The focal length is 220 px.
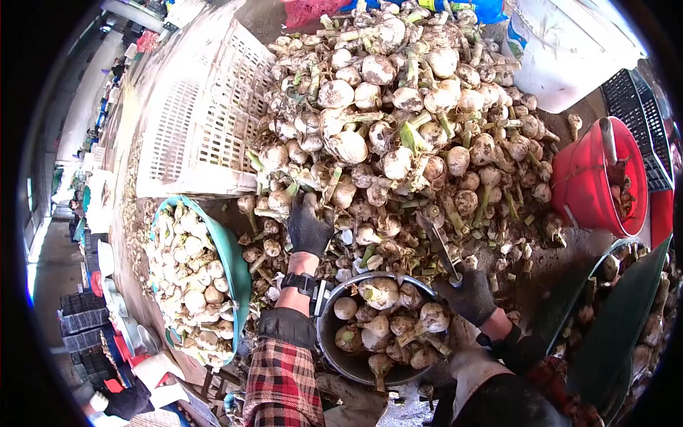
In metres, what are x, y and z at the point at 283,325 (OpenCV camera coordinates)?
(-0.100, 0.144, 0.264)

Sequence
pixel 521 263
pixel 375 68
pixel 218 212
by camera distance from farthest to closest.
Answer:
pixel 218 212, pixel 521 263, pixel 375 68

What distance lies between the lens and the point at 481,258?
45.6 cm

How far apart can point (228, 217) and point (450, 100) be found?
68.7 cm

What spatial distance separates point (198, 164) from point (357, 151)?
1.109 ft

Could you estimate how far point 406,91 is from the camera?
0.293 meters

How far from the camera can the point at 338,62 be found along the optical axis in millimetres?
323

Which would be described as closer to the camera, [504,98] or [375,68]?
[375,68]

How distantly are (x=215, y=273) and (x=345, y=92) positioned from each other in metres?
0.477

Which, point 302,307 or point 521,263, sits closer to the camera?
point 302,307

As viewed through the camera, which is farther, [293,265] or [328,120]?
[293,265]

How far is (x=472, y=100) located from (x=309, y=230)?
0.388 meters

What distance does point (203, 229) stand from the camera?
1.498 feet

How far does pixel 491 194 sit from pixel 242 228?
2.213ft

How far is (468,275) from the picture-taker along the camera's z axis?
314mm

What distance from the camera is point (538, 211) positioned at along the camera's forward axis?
1.343 ft

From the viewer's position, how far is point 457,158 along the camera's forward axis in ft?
1.102

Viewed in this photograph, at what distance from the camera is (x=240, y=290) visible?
485 mm

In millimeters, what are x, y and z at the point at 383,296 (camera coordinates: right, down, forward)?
(48, 133, 368)

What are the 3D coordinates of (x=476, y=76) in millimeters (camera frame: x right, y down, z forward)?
(235, -284, 314)

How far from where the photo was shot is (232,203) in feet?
2.055

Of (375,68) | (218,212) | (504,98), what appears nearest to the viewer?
(375,68)

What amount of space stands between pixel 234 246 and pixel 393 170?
0.492 m
